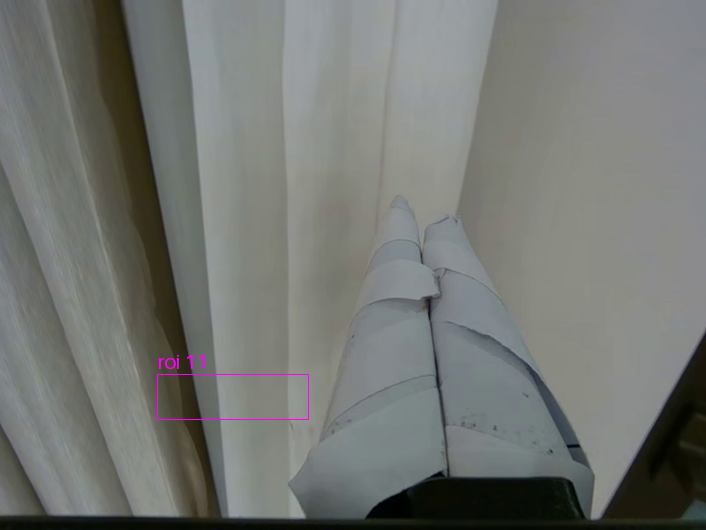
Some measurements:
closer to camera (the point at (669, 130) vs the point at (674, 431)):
the point at (669, 130)
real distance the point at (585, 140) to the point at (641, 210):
0.068 m
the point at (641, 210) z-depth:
0.340 m
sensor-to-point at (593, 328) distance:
0.387 m
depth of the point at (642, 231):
0.343 m
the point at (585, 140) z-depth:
0.332 m
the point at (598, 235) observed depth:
0.357 m
